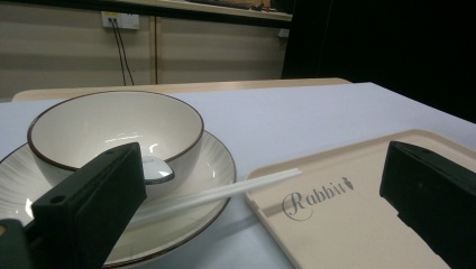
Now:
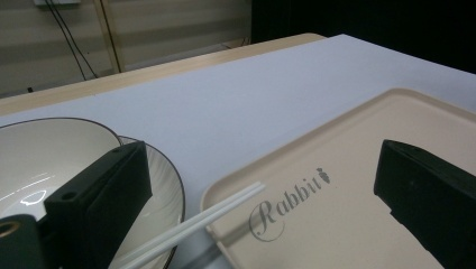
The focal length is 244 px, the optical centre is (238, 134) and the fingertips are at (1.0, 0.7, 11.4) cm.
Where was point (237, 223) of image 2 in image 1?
[272, 203]
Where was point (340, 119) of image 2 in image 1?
[364, 144]
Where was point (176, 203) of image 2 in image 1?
[229, 172]
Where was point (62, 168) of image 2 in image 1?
[145, 130]
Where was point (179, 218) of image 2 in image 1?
[230, 181]
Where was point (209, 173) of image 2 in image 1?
[249, 164]
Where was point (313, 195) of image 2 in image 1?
[338, 196]
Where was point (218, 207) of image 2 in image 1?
[263, 179]
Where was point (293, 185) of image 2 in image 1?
[321, 185]
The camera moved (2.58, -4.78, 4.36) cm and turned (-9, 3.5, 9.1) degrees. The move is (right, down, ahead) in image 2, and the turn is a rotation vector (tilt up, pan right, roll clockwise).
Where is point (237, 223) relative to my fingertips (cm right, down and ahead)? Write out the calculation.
Same point in image 1: (272, 203)
Lens distortion: small
Corrected for the turn = (272, 203) rotated by (9, -3.5, -9.1) degrees = (263, 158)
Disparity in y = 158 − 223 = -65 px
Pixels from centre = 158 − 134 = 24 px
Depth = (focal length × move down − pixels from centre × move ahead) / disparity = (244 × (-4.78) − 24 × 4.36) / (-65) = (-1166.32 − 104.64) / (-65) = -1270.96 / (-65) = 19.6 cm
Right of the camera = (x − centre x) × depth / focal length = (237 − 238) × 19.6 / 244 = -0.1 cm
Down from the camera = (y − centre y) × depth / focal length = (223 − 134) × 19.6 / 244 = 7.1 cm
Offset = (right, down, depth) − fingertips = (-0.1, 7.1, 19.6) − (1.0, 0.7, 11.4) = (-1.1, 6.4, 8.2) cm
Between the fingers? no
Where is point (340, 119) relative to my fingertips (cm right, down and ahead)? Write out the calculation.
Same point in image 1: (364, 144)
Lens distortion: small
Corrected for the turn = (364, 144) rotated by (9, -3.5, -9.1) degrees = (344, 87)
Disparity in y = 87 − 119 = -32 px
Pixels from centre = 87 − 134 = -47 px
Depth = (focal length × move down − pixels from centre × move ahead) / disparity = (244 × (-4.78) − (-47) × 4.36) / (-32) = (-1166.32 − (-204.92)) / (-32) = -961.4 / (-32) = 30.0 cm
Right of the camera = (x − centre x) × depth / focal length = (340 − 238) × 30.0 / 244 = 12.5 cm
Down from the camera = (y − centre y) × depth / focal length = (119 − 134) × 30.0 / 244 = -1.8 cm
Offset = (right, down, depth) − fingertips = (12.5, -1.8, 30.0) − (1.0, 0.7, 11.4) = (11.5, -2.5, 18.6) cm
Between the fingers? no
